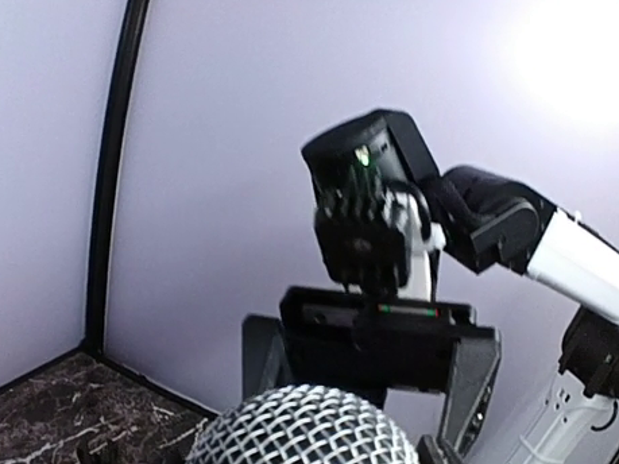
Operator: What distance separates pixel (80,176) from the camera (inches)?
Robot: around 29.8 in
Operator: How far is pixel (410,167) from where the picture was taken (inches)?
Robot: around 10.8 in
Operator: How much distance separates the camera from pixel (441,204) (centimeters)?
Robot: around 28.2 cm
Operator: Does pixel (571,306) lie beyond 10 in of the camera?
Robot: yes
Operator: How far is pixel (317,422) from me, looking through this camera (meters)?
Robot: around 0.078 m
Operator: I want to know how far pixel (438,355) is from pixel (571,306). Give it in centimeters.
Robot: around 51.1 cm
